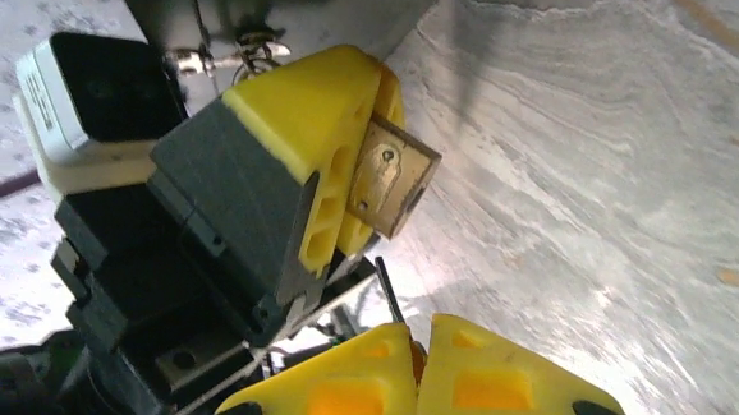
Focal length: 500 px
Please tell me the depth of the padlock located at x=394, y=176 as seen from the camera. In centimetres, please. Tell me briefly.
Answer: The range from the camera to the padlock located at x=394, y=176 is 14.2 centimetres.
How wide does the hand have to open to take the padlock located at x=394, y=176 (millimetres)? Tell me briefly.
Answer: To fit around the padlock located at x=394, y=176, the fingers should spread 21 millimetres.
